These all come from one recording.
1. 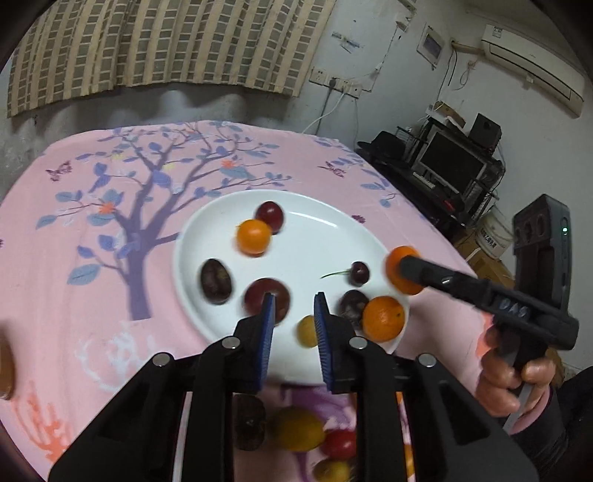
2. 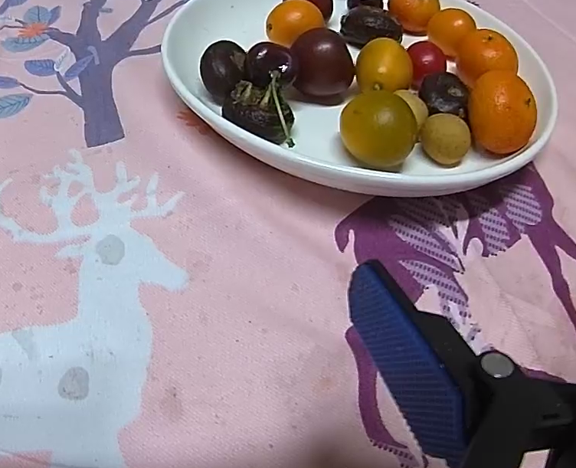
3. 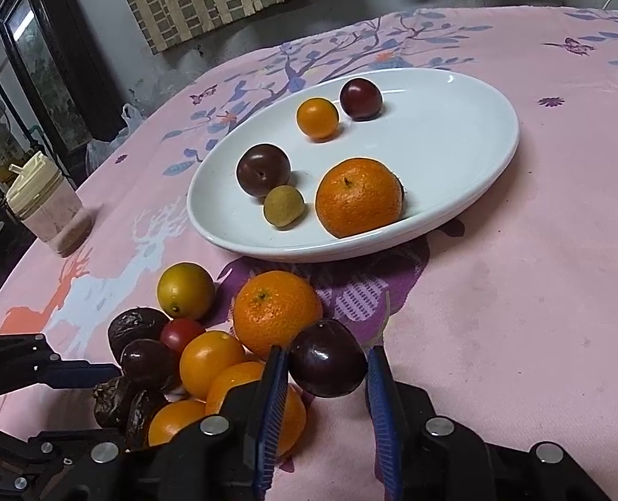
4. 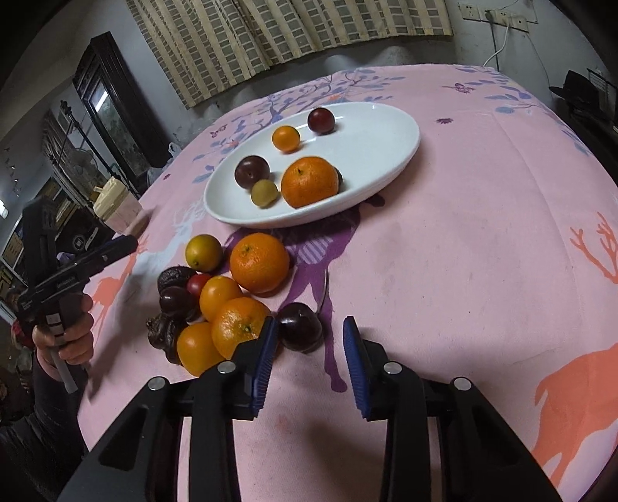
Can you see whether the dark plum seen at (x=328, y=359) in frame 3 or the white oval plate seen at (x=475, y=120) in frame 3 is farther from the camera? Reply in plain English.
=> The white oval plate is farther.
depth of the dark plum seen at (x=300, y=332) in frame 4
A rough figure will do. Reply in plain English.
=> Depth: 0.13 metres.
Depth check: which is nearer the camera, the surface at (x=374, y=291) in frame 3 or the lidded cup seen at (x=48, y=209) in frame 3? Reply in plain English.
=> The closer one is the surface at (x=374, y=291) in frame 3.
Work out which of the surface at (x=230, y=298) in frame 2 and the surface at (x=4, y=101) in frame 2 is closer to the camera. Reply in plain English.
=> Going with the surface at (x=230, y=298) in frame 2.
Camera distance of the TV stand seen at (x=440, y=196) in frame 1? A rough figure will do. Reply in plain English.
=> Estimated at 0.98 metres.
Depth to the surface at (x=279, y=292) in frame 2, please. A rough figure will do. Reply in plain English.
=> It's roughly 0.20 metres from the lens.
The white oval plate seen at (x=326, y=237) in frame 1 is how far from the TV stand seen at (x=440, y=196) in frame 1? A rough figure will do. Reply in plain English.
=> approx 0.99 metres
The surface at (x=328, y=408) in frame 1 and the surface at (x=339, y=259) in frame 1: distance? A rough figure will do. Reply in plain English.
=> Estimated: 0.19 metres.
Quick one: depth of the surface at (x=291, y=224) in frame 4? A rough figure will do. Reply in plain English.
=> The camera is 0.18 metres from the surface at (x=291, y=224) in frame 4.
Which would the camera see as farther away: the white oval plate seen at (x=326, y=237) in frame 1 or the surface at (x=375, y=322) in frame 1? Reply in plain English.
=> the white oval plate seen at (x=326, y=237) in frame 1
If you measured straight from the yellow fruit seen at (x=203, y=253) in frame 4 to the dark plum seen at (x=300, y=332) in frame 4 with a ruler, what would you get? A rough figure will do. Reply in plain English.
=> Close to 0.13 metres.
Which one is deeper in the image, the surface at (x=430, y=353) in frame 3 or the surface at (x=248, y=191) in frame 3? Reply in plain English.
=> the surface at (x=248, y=191) in frame 3
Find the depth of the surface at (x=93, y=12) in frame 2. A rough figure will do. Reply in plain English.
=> Maybe 0.35 metres.
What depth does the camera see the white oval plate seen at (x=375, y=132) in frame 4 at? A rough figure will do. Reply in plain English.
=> Close to 0.26 metres.
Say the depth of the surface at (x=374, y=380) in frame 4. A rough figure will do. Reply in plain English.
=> About 0.07 metres.
